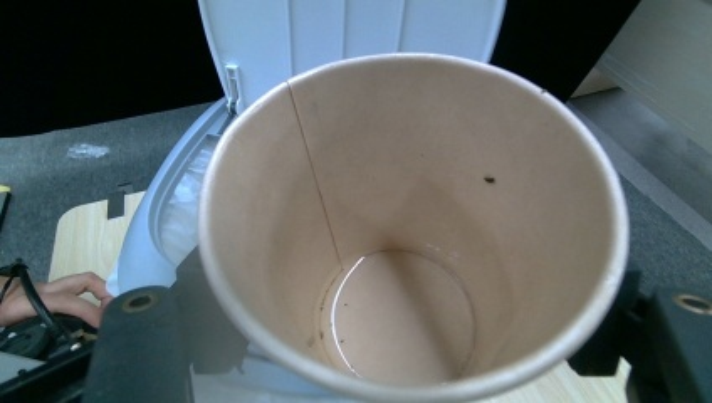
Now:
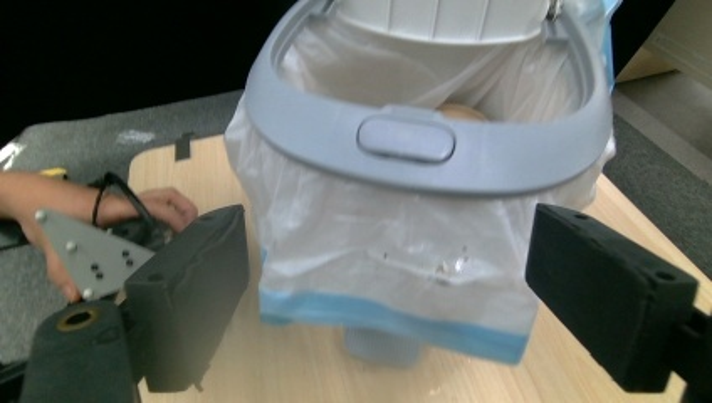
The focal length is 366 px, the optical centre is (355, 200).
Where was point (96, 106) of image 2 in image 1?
[41, 122]
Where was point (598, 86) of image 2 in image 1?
hidden
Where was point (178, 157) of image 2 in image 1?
[111, 214]
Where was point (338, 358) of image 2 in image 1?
out of view
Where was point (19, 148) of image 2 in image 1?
out of view
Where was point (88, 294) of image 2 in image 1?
out of view
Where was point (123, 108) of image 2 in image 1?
[72, 123]
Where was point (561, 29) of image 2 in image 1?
hidden
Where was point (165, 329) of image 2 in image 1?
on the gripper
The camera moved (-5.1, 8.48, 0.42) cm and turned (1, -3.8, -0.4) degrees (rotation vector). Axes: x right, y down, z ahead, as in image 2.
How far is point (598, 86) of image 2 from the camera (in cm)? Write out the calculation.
In image 1: hidden, so can't triangulate
Depth by eye ≈ 17.8 cm
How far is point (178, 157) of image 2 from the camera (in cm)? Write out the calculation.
In image 1: (111, 214)
Lens distortion: small
Corrected for the turn = (111, 214) rotated by (-1, 3.8, 0.4) degrees = (144, 218)
Shift in y = 218 − 157 = 61 px
Pixels from centre = 218 − 200 = 18 px
Depth = (focal length × move down − pixels from centre × move ahead) / shift = (366 × 8.48 − 18 × 0.42) / 61 = (3103.68 − 7.56) / 61 = 3096.12 / 61 = 50.8 cm
